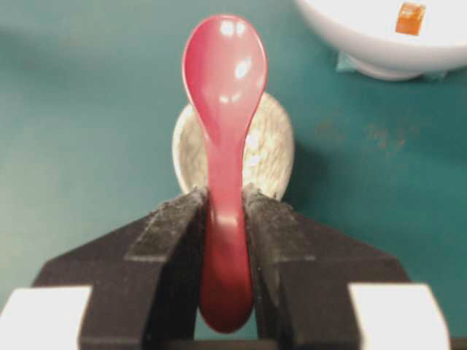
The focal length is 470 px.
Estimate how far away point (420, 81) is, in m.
0.301
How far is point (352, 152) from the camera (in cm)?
27.6
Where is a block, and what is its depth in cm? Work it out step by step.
Pixel: (409, 19)
Endpoints: (398, 16), (421, 21)
Apparent span = sqrt((421 - 398)^2 + (21 - 16)^2) = 24 px
Actual span ≈ 1.5 cm
Depth = focal length * actual span / apparent span = 470 * 1.5 / 24 = 29.4 cm
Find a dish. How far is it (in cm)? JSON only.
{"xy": [270, 146], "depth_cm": 26.4}
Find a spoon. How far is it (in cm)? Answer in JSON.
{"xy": [222, 146], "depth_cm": 16.2}
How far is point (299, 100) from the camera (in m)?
0.298
